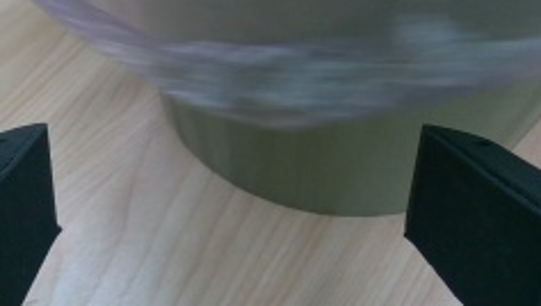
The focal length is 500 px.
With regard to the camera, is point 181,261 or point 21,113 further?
point 21,113

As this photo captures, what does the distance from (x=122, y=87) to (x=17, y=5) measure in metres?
0.102

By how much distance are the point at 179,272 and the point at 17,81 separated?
135 mm

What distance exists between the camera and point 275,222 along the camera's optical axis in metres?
0.191

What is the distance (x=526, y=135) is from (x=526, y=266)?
15.9 centimetres

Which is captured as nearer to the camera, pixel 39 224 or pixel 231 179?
pixel 39 224

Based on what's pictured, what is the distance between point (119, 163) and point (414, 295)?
12.3 cm

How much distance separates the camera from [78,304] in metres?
0.167

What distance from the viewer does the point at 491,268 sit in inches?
3.42

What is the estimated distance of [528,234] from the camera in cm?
7.9

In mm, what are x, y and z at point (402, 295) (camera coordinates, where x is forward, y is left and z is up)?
(177, -44, -48)

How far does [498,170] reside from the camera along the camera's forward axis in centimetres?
8.8

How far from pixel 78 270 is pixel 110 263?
0.039 ft

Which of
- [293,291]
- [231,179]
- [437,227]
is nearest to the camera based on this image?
[437,227]

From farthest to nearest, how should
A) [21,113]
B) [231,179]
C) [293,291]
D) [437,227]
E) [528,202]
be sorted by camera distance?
[21,113] > [231,179] > [293,291] > [437,227] > [528,202]

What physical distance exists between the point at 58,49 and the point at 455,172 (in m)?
0.219

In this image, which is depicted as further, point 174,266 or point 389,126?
point 174,266

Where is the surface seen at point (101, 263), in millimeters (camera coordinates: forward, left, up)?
(176, 63, -41)

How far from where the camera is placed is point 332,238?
0.619 feet

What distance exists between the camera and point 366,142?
0.161 metres

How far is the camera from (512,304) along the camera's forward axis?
0.268 feet

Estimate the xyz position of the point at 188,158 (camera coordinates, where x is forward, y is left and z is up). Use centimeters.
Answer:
(20.8, 3.5, -0.2)

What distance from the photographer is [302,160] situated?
0.566ft
